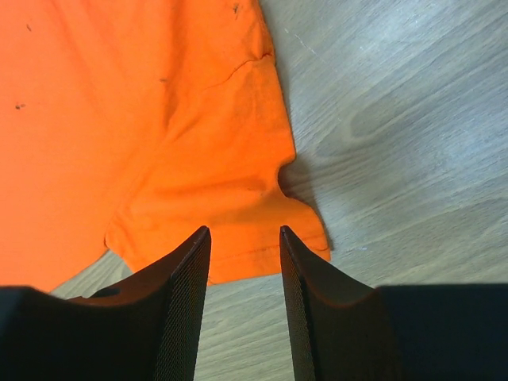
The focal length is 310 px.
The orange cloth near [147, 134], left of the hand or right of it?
left
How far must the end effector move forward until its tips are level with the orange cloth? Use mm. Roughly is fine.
roughly 96 mm
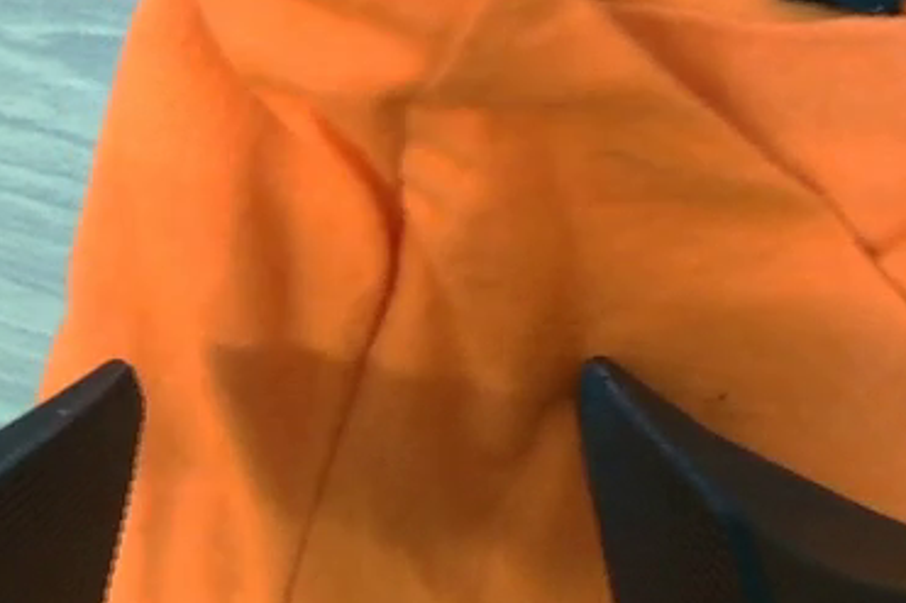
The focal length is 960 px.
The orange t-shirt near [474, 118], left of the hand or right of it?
right
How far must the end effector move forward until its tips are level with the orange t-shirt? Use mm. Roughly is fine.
roughly 27 mm
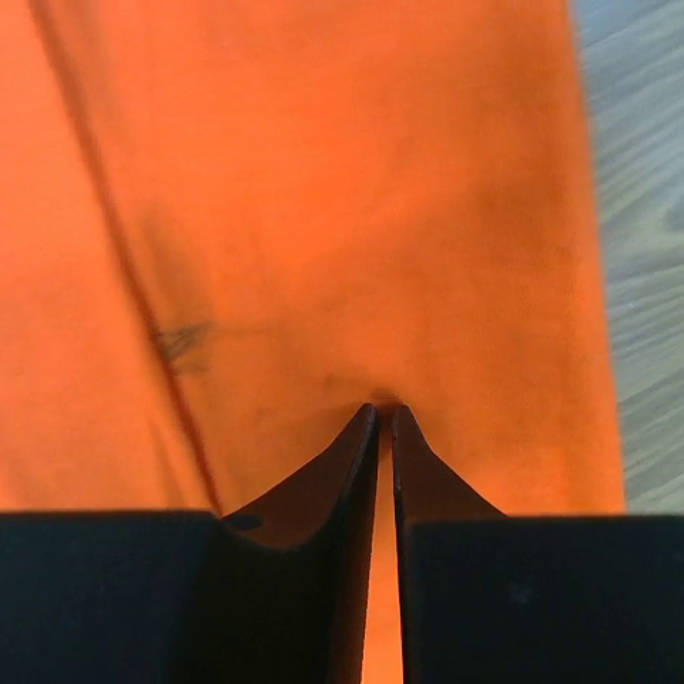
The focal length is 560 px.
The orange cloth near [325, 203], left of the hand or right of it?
left
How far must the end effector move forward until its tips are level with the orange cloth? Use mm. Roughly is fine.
roughly 31 mm
